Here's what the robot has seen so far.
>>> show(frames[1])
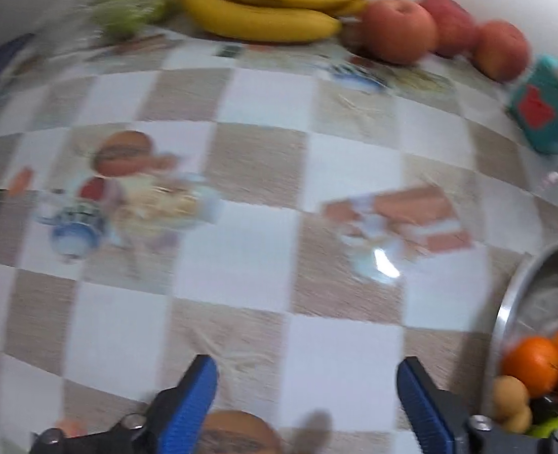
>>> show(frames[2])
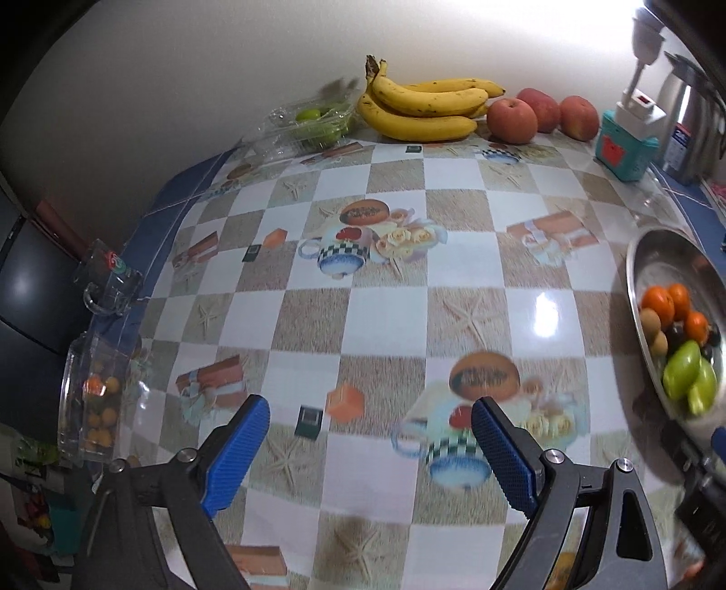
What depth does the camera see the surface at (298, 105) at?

38.7 cm

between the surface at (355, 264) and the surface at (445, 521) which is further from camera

the surface at (355, 264)

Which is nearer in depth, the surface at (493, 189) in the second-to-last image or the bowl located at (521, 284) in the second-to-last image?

the bowl located at (521, 284) in the second-to-last image

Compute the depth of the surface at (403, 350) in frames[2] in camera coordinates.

20.7 cm

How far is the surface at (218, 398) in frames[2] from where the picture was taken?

22.3 cm

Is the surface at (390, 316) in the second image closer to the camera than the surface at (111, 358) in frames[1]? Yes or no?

no

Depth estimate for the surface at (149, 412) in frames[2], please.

23.5 cm

